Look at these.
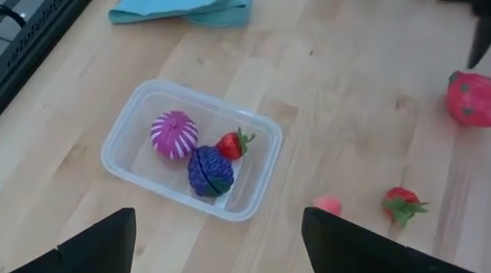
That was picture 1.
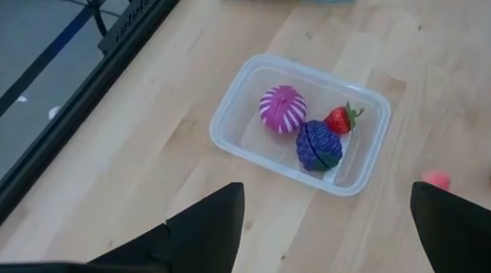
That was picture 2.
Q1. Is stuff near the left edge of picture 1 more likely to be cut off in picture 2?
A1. no

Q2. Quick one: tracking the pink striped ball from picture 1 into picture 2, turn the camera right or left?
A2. right

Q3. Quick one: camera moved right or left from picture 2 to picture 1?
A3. right

